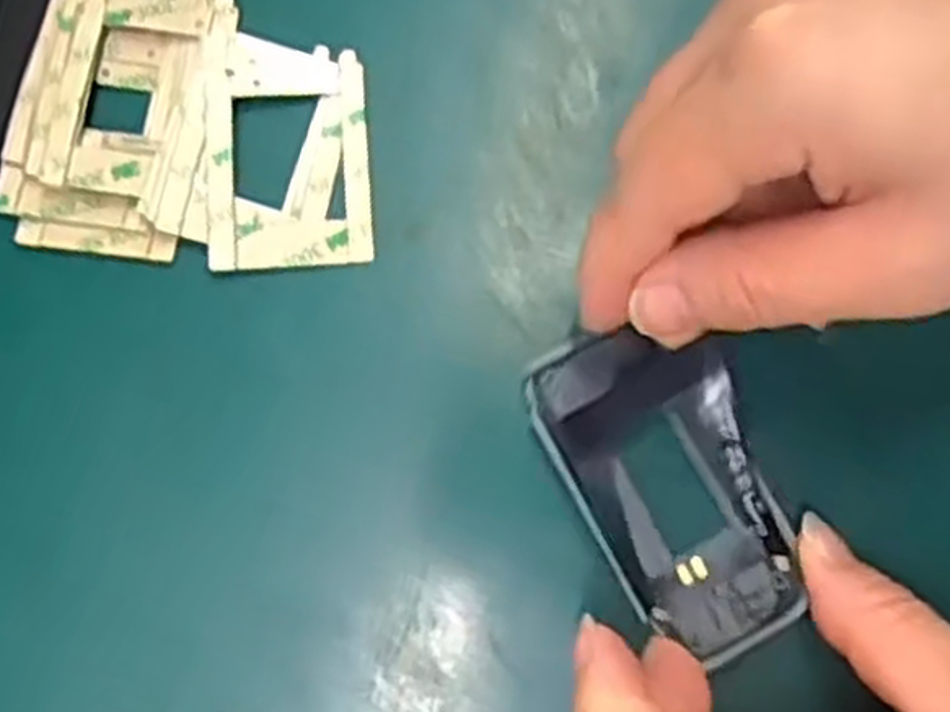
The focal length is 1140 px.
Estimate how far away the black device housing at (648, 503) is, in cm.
25.5
